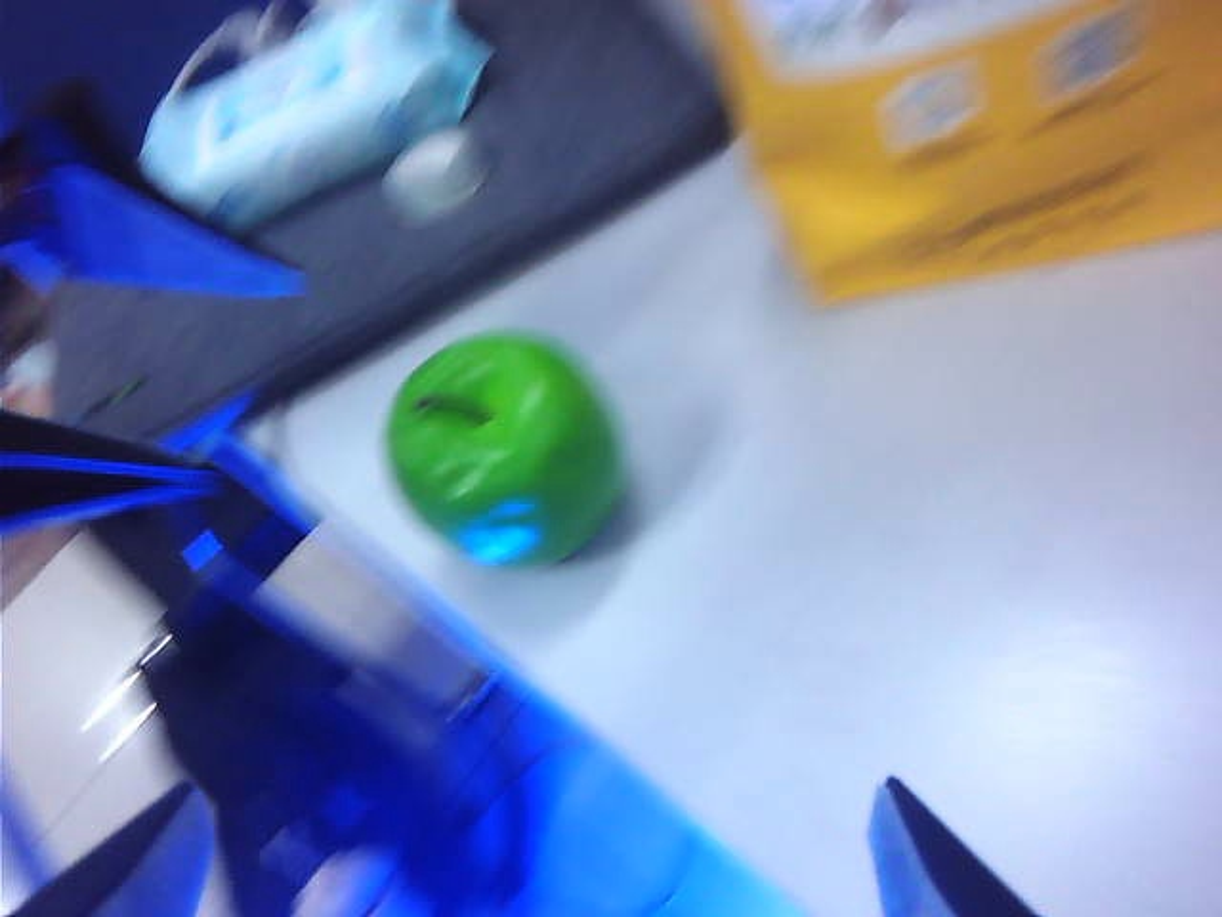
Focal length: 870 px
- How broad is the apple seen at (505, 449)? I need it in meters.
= 0.07
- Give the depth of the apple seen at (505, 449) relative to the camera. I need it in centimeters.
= 27
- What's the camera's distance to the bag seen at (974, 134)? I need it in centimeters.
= 25
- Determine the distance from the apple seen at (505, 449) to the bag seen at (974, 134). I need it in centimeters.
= 17
